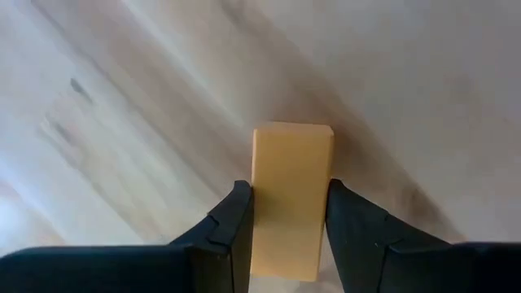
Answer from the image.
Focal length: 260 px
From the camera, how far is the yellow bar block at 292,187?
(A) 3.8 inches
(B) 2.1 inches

A

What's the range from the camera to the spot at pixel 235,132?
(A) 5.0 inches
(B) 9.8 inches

A

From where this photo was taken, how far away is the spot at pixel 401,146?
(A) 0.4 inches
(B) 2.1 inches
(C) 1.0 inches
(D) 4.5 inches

D

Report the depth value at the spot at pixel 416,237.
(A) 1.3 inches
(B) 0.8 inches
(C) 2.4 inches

C

